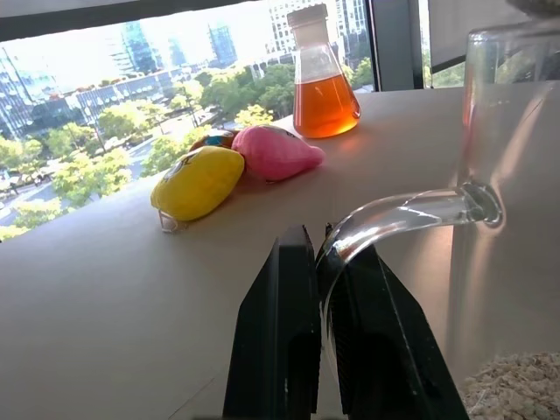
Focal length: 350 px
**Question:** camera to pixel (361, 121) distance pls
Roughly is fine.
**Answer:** Approximately 49 cm

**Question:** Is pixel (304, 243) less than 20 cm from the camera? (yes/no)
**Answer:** Yes

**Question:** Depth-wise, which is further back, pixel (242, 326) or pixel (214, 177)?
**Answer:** Pixel (214, 177)

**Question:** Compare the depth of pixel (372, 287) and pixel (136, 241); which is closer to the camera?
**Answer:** Pixel (372, 287)

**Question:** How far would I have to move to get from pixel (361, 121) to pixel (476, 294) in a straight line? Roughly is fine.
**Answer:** Approximately 38 cm

